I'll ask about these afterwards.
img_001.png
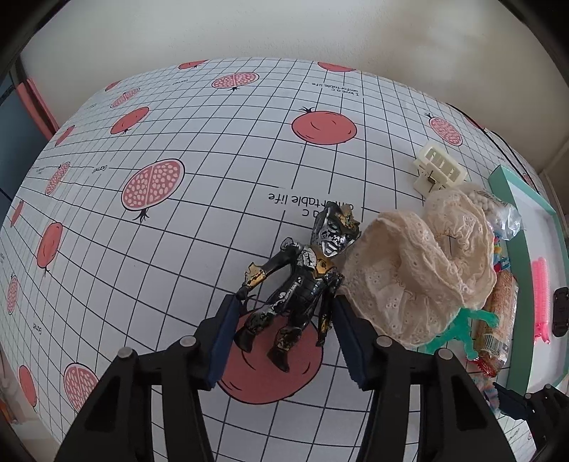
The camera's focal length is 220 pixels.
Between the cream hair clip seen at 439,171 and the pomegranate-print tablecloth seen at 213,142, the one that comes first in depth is the cream hair clip.
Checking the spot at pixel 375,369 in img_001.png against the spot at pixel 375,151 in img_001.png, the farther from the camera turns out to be the spot at pixel 375,151 in img_001.png.
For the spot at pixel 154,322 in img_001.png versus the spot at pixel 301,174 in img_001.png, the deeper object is the spot at pixel 301,174 in img_001.png.
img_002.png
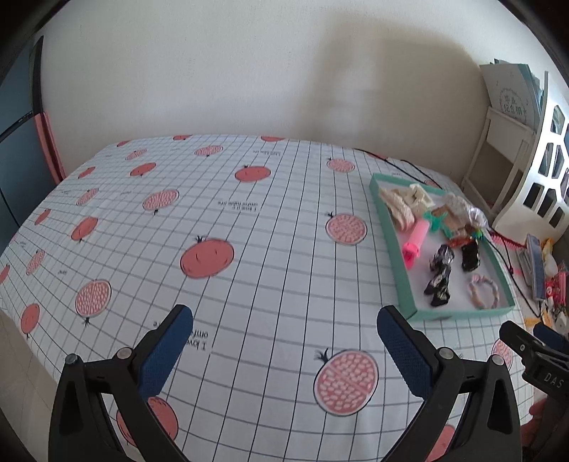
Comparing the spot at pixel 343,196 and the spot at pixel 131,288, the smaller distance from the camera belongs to the spot at pixel 131,288.
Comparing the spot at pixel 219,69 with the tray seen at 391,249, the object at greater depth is the spot at pixel 219,69.
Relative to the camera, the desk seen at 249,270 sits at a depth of 0.253 metres.
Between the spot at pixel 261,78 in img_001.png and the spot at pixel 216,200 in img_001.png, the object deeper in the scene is the spot at pixel 261,78 in img_001.png.
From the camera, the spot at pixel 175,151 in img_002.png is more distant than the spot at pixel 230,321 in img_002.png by 0.286 metres.
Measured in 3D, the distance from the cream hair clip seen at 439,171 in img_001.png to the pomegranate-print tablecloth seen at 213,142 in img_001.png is 0.214 metres.
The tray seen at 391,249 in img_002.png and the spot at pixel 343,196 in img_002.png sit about 0.141 metres from each other.
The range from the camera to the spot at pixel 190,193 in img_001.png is 0.167 metres.
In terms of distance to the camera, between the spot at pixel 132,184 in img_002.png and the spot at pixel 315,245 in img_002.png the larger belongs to the spot at pixel 132,184 in img_002.png.
